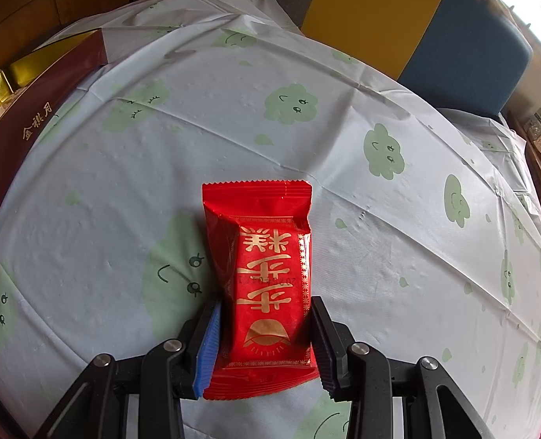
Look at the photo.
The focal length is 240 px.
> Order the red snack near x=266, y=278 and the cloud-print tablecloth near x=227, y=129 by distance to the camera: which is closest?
red snack
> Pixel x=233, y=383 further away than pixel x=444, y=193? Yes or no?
no
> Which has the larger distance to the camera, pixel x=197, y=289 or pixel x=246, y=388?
pixel x=197, y=289
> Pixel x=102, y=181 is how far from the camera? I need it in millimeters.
129
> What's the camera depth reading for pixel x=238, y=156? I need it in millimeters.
157
